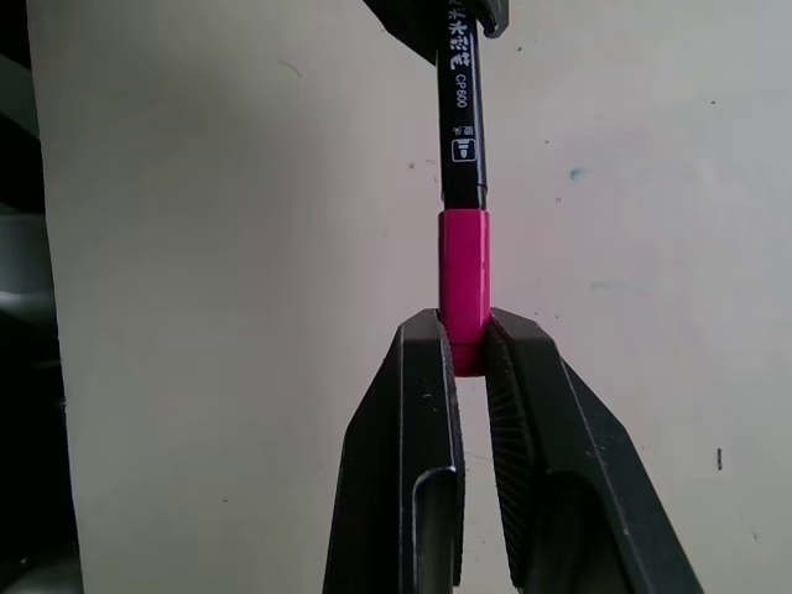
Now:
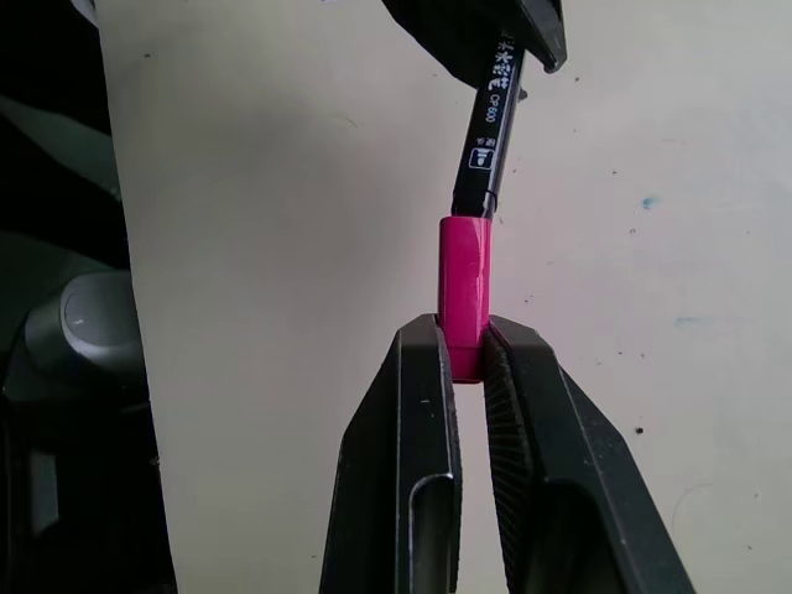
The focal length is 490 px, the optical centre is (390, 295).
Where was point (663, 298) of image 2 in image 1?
[580, 264]
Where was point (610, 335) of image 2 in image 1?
[528, 296]
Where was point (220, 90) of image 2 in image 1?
[158, 22]
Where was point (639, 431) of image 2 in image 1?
hidden
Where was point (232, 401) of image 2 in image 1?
[145, 341]
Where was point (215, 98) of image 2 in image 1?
[152, 29]
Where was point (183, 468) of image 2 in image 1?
[87, 408]
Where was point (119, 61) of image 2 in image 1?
out of view
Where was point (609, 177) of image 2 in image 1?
[541, 146]
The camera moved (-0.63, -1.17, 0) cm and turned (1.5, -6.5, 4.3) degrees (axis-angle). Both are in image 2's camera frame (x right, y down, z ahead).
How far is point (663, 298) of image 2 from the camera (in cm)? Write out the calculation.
In image 1: (580, 264)
Lens distortion: small
With the camera's turn undone = (580, 264) rotated by (-1.5, 6.5, -4.3) degrees = (644, 259)
Disparity in y = 259 - 298 = -39 px
Pixels from centre = 259 - 295 = -36 px
Depth = (focal length * move down - pixels from centre * move ahead) / disparity = (490 * (-1.17) - (-36) * 0) / (-39) = (-573.3 - 0) / (-39) = -573.3 / (-39) = 14.7 cm
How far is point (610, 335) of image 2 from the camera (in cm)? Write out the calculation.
In image 1: (528, 296)
Lens distortion: small
With the camera's turn undone = (528, 296) rotated by (-1.5, 6.5, -4.3) degrees = (590, 296)
Disparity in y = 296 - 335 = -39 px
Pixels from centre = 296 - 295 = 1 px
Depth = (focal length * move down - pixels from centre * move ahead) / disparity = (490 * (-1.17) - 1 * 0) / (-39) = (-573.3 - 0) / (-39) = -573.3 / (-39) = 14.7 cm
